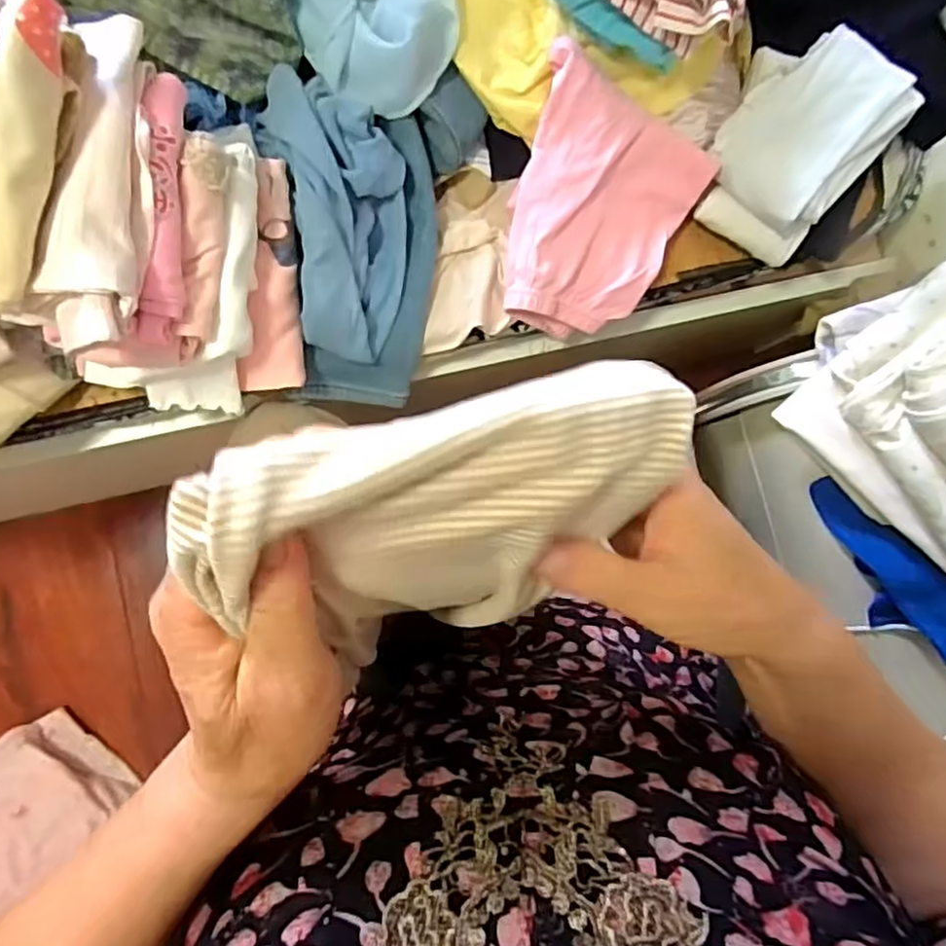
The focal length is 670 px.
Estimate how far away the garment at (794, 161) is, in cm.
65.0
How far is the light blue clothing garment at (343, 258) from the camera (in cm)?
62.4
